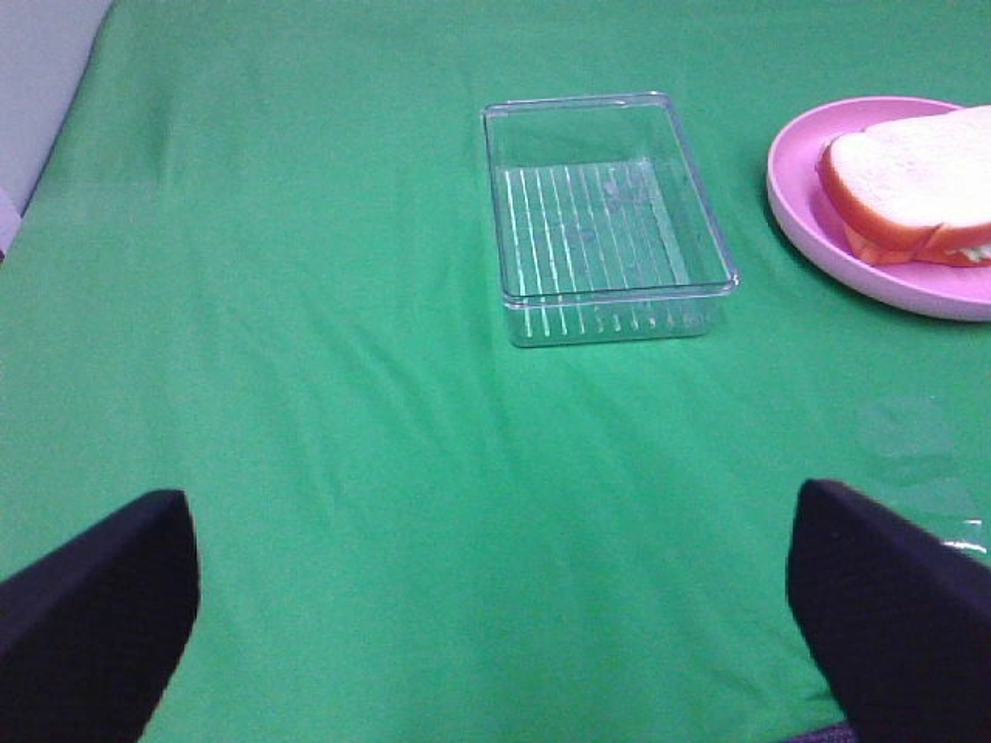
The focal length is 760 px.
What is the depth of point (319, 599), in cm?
36.6
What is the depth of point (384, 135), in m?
0.598
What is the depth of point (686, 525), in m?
0.387
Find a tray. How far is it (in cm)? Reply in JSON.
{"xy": [603, 215], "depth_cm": 53.5}
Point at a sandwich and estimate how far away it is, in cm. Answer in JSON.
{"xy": [923, 184], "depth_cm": 49.5}
